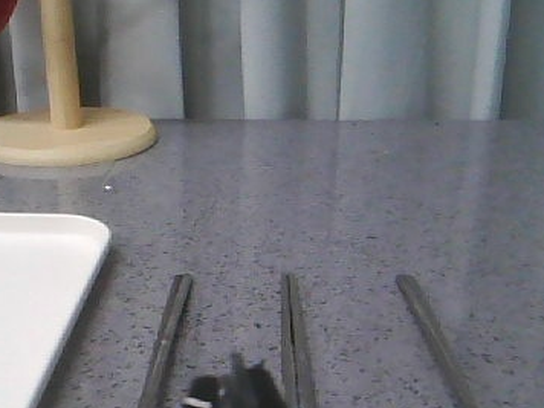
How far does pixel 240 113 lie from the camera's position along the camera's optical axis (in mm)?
712

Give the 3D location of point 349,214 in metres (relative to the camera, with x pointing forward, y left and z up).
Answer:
(0.475, -0.048, -0.007)

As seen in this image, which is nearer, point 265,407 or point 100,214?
point 265,407

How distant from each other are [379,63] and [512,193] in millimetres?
213

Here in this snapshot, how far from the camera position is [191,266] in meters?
0.397

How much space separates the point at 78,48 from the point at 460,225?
0.401m

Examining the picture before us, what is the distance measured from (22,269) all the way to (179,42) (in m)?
0.349

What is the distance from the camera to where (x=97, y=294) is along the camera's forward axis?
0.364 metres

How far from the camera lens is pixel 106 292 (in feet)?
1.200

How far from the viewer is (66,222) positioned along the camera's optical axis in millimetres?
421

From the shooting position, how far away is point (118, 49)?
2.243 ft

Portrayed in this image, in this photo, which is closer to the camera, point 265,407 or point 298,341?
point 265,407

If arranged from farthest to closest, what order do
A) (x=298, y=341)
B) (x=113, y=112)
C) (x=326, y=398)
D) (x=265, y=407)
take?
(x=113, y=112)
(x=298, y=341)
(x=326, y=398)
(x=265, y=407)

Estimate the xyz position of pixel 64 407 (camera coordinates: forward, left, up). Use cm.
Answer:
(27.7, 7.8, -7.6)

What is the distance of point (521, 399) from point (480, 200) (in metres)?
0.226

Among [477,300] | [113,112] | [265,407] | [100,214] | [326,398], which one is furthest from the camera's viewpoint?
[113,112]

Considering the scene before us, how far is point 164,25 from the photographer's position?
67.1 cm

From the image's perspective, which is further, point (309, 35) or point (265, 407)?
point (309, 35)

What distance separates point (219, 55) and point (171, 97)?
58 millimetres

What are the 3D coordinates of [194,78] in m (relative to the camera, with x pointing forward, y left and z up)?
(0.706, 0.073, 0.118)

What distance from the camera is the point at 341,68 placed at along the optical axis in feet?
2.270

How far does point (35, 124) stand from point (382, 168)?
29.2 centimetres

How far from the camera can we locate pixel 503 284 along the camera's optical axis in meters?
0.383
